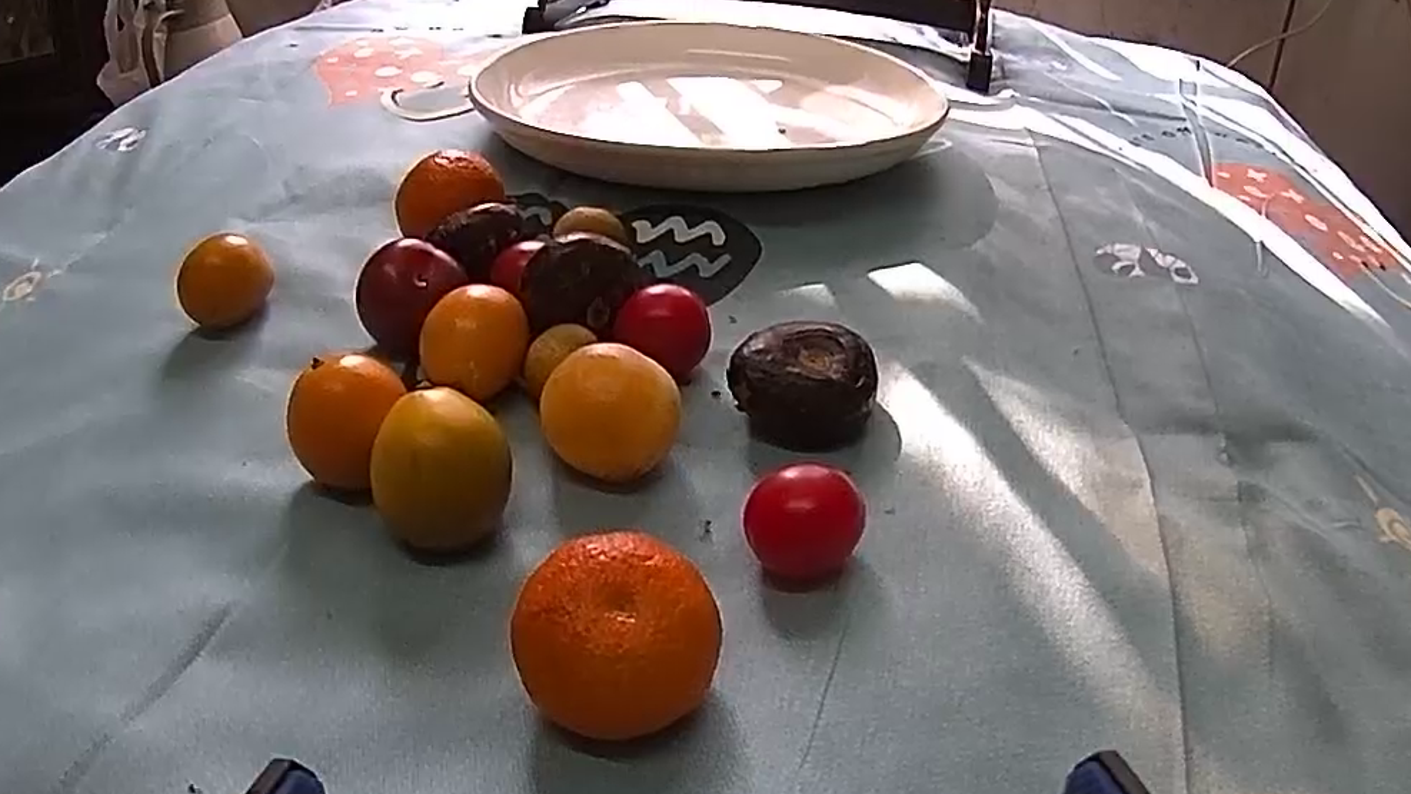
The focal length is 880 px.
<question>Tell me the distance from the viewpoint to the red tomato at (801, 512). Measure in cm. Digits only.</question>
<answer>21.3</answer>
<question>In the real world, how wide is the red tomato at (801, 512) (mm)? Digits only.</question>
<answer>30</answer>
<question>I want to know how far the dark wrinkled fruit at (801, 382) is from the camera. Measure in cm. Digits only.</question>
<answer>25.6</answer>
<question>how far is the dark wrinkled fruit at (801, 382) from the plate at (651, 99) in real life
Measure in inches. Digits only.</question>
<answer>11.9</answer>
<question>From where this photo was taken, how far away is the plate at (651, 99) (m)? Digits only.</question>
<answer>0.472</answer>
